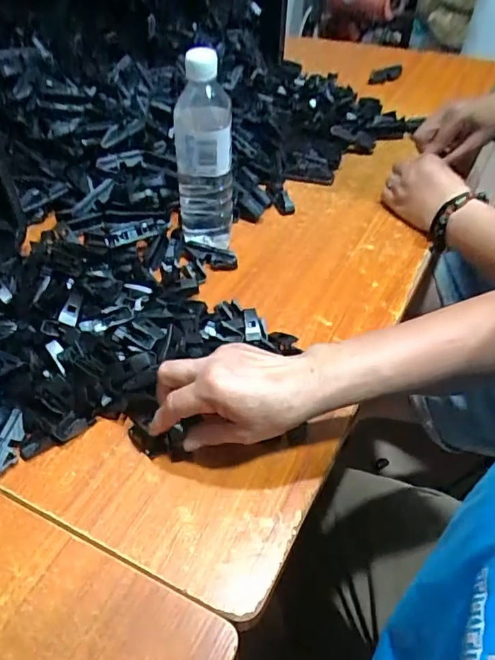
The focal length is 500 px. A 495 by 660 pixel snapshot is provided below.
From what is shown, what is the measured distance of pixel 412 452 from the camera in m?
1.156

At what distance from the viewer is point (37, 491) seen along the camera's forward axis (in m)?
0.410

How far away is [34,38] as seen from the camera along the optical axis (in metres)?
0.892

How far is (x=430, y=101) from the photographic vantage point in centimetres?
119.8

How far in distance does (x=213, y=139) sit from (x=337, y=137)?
0.376 meters

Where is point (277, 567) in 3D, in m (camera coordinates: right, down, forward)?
(0.024, 0.184, 0.370)

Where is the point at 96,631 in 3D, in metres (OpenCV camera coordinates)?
(-0.110, 0.219, 0.331)

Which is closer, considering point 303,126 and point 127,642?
point 127,642

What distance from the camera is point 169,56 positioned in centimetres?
106.3

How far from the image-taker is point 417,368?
1.299 ft

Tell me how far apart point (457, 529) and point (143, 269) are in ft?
1.504

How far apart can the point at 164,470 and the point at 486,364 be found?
0.895 feet

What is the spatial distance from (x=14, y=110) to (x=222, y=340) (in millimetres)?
532

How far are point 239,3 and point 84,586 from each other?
111.4 centimetres

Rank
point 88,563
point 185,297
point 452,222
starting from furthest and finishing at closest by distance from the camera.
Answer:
point 452,222, point 185,297, point 88,563

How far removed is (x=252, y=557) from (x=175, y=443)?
128 millimetres

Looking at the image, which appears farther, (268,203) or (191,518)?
(268,203)

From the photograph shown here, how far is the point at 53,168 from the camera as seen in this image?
764mm

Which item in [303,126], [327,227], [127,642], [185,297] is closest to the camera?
[127,642]

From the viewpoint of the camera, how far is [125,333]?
1.617 ft

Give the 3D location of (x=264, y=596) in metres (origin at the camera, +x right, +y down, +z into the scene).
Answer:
(0.013, 0.199, 0.353)

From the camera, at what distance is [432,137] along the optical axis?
0.821 meters
